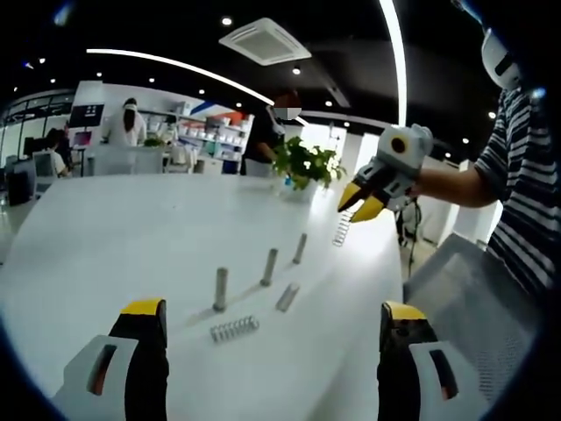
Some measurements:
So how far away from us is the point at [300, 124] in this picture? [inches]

210.8 inches.

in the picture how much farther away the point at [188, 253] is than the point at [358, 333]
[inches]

3.8 inches.

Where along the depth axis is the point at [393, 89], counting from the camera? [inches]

95.3 inches.

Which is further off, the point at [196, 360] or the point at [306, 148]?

The point at [306, 148].

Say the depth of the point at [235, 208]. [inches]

23.4 inches.

